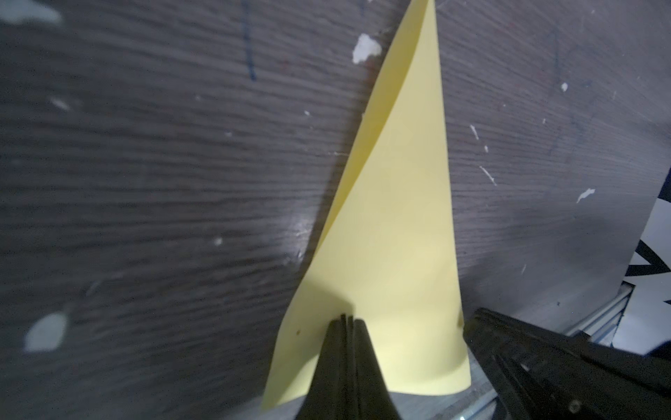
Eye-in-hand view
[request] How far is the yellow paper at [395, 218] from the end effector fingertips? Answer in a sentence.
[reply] Measured at the fingertips, my distance to the yellow paper at [395, 218] is 51 mm.
